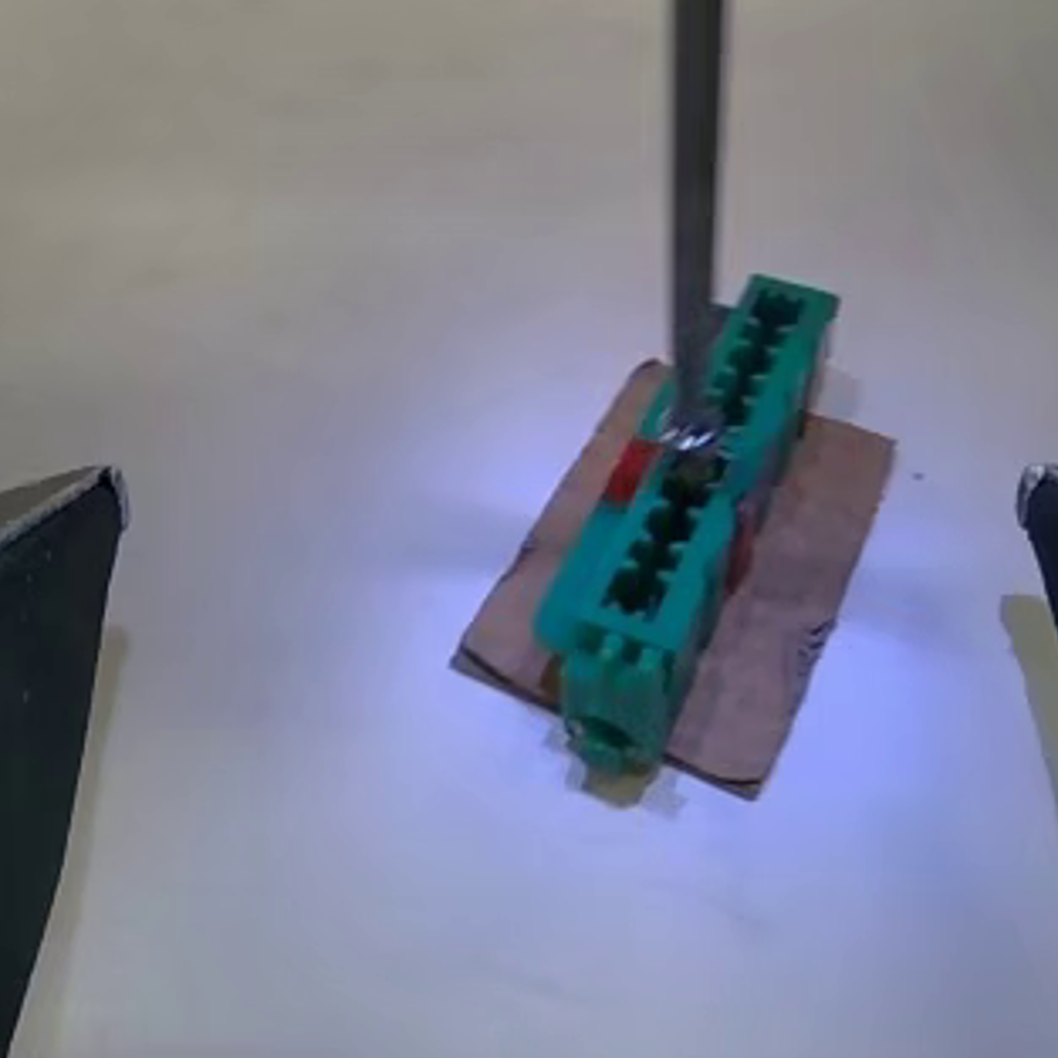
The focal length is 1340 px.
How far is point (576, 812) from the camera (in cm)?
10.4
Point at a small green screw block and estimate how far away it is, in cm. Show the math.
Pixel: (657, 559)
Edge pixels: (610, 486), (748, 549)
Size in pixels = √((748 - 610)² + (549 - 486)²) = 152 px
Real size ≈ 1.2 cm
Depth = focal length · real size / size in pixels = 1340 · 1.2 / 152 = 10.6 cm
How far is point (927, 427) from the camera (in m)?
0.13
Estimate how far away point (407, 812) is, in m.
0.10
